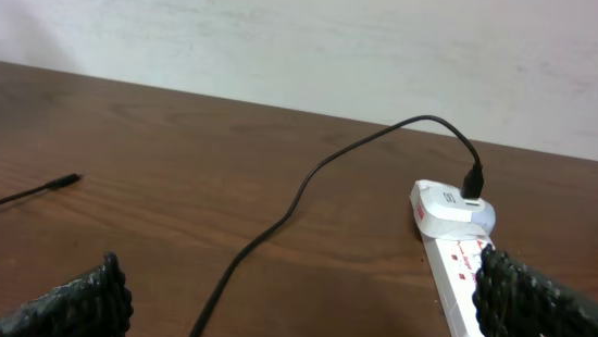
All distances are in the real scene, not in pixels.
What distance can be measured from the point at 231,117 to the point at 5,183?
29.2cm

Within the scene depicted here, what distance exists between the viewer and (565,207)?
1.462 ft

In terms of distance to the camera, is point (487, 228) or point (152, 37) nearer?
point (487, 228)

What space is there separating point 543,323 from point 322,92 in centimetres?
55.2

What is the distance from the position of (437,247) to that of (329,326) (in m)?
0.12

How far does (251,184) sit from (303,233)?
96 millimetres

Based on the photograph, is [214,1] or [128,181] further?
[214,1]

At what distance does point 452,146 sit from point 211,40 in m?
0.42

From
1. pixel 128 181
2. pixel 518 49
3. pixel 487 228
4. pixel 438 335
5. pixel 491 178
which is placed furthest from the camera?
pixel 518 49

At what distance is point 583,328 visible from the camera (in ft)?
0.21

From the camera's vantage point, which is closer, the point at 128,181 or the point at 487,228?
the point at 487,228

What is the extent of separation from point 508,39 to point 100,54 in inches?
26.06

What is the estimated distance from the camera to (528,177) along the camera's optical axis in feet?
1.63

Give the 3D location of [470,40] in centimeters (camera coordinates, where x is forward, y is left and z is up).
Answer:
(53.6, -26.2, 19.6)

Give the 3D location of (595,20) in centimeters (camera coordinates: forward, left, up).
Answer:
(50.4, -42.6, 21.4)

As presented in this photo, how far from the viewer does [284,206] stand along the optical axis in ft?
1.26

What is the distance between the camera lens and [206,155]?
45.0cm

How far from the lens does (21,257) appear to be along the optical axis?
0.29 m

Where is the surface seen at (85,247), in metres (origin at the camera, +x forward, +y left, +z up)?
(0.304, 0.186, -0.069)

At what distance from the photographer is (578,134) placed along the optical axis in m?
0.59

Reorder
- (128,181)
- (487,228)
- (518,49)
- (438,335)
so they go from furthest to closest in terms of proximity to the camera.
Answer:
(518,49) > (128,181) > (487,228) > (438,335)

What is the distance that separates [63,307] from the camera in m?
0.07

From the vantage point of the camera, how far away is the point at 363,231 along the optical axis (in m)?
0.36
